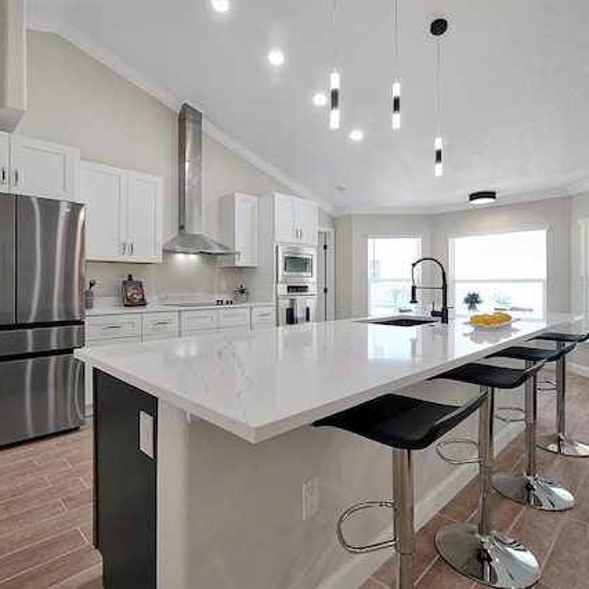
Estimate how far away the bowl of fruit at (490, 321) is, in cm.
224.8
